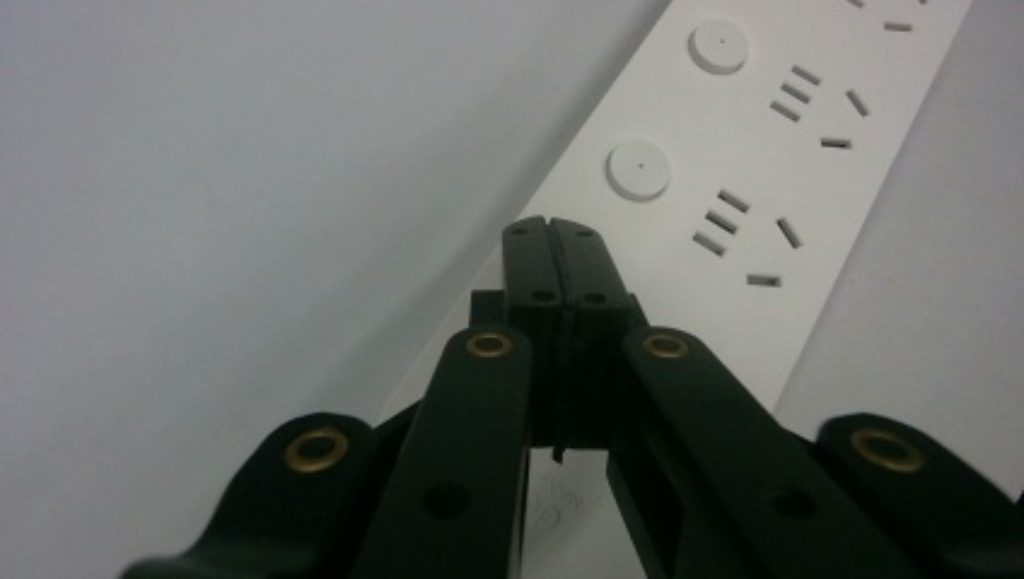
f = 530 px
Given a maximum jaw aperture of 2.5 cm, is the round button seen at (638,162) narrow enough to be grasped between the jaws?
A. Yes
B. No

A

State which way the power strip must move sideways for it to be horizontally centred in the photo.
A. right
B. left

B

